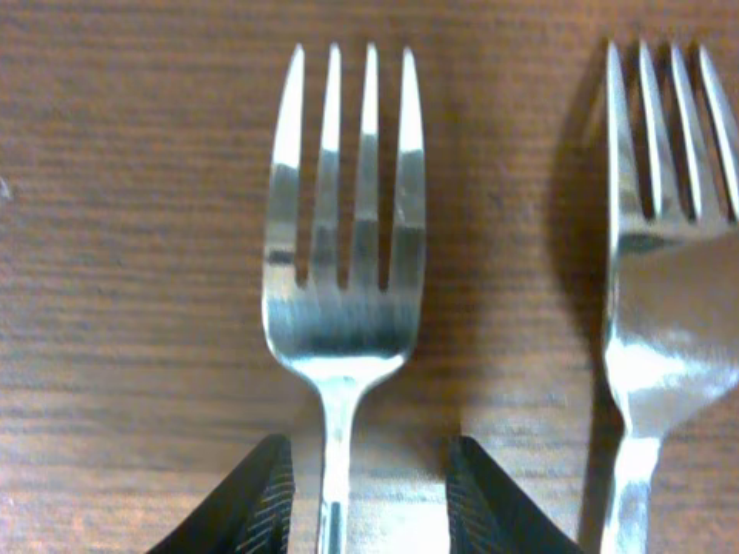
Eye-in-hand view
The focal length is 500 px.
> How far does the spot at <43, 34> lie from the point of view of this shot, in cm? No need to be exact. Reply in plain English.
Maybe 9 centimeters.
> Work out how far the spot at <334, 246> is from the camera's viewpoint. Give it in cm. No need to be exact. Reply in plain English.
It's about 9 centimeters away.
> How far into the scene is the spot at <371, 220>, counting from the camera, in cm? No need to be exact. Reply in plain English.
9 centimeters, roughly.
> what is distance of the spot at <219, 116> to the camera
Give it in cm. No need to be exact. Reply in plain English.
The camera is 9 centimeters from the spot at <219, 116>.
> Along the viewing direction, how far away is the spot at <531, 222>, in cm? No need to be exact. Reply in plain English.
9 centimeters from the camera.
